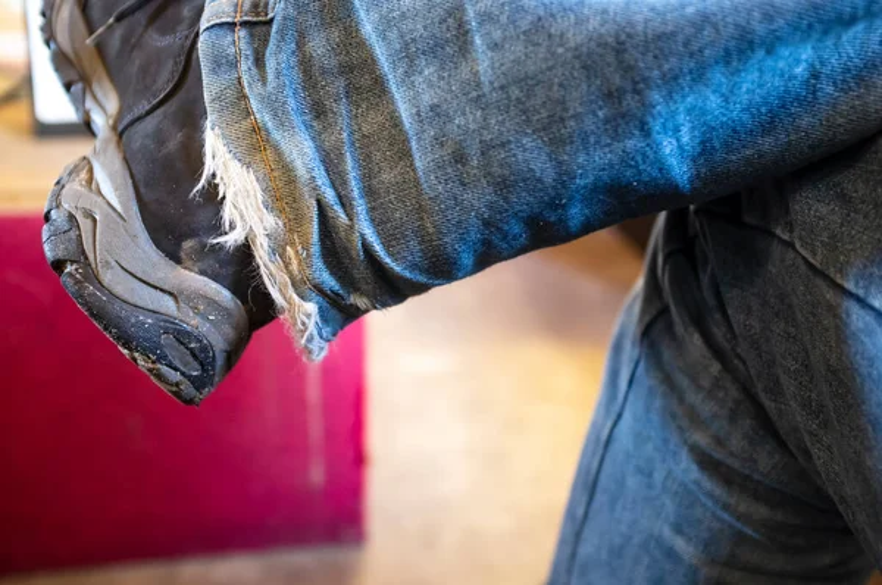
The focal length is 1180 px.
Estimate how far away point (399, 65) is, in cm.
45.6
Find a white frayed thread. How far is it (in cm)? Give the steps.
Location: (259, 235)
Edges: (206, 127), (321, 356)
Size in pixels = sqrt((321 - 206)^2 + (356 - 127)^2) = 256 px
Actual size: about 10.5 cm
Distance = focal length * actual size / size in pixels = 1180 * 10.5 / 256 = 48.4 cm
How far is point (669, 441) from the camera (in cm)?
61.3
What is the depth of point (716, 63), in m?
0.432
